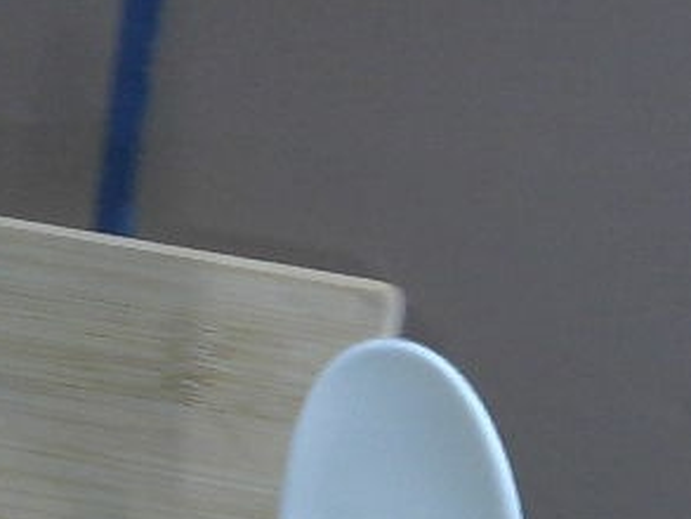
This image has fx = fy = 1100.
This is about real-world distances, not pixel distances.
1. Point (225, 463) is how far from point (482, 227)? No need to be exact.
Close to 0.08 m.
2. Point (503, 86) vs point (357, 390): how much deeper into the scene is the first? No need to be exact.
Around 0.10 m deeper.
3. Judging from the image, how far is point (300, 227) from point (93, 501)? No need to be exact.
Straight line: 0.08 m.
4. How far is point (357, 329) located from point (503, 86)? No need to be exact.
My estimate is 0.07 m.
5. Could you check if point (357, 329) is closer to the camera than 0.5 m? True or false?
True.
